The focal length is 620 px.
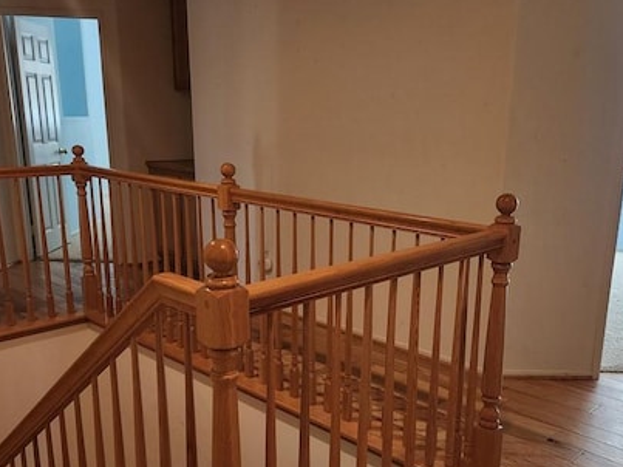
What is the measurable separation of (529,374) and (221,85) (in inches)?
104

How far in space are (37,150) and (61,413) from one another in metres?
4.35

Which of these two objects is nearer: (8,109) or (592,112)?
(592,112)

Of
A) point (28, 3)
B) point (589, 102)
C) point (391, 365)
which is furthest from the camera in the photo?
point (28, 3)

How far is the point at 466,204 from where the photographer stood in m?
3.14

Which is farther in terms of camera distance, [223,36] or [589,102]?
[223,36]

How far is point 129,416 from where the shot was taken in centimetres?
378

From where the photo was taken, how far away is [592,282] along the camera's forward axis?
10.1ft

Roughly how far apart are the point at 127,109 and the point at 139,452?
435 centimetres

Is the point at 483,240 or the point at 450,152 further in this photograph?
the point at 450,152

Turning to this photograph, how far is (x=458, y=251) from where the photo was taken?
1.73m

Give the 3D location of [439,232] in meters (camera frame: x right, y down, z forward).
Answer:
(0.43, 0.00, 2.09)

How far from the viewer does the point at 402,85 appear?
3.29 metres

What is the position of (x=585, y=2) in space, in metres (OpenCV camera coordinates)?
(1.26, -1.06, 2.89)

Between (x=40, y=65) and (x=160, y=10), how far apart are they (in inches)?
45.5

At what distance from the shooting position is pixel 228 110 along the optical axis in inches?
164

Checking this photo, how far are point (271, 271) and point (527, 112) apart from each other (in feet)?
5.90

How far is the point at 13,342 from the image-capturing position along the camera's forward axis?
375 cm

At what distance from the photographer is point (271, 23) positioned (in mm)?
3733

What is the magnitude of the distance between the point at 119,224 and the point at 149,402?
106 cm

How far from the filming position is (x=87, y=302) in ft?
13.2

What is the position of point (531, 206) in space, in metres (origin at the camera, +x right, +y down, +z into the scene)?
(1.09, -0.13, 3.04)

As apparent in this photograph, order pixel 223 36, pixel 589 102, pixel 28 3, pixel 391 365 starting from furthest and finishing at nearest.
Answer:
pixel 28 3 → pixel 223 36 → pixel 589 102 → pixel 391 365
